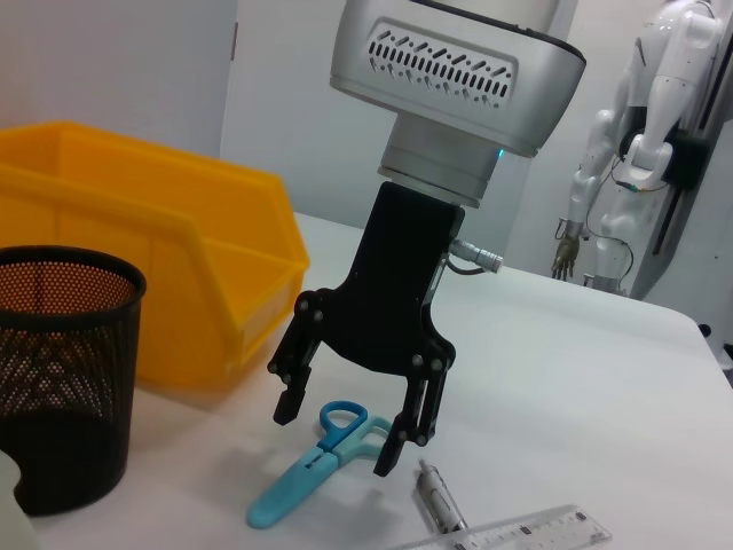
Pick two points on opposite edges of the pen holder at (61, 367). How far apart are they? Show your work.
Physical size: about 12.8 cm
Edges: (73, 248), (73, 510)
Size in pixels = 510 - 248 = 262 px
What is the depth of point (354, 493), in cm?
38.5
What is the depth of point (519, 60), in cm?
26.6
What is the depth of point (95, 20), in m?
0.58
